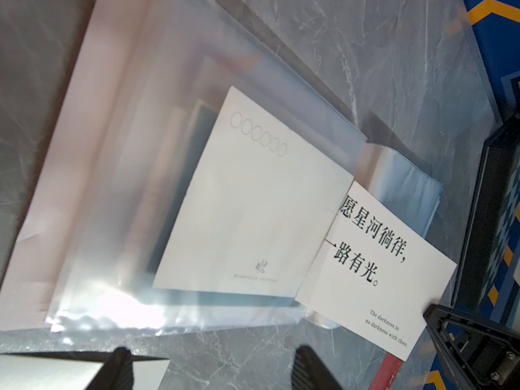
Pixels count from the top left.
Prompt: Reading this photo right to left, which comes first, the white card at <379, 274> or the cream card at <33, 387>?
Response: the white card

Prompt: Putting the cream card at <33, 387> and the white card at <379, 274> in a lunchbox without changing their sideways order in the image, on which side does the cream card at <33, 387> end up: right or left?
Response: left

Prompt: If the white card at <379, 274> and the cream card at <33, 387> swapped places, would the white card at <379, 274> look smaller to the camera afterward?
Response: no

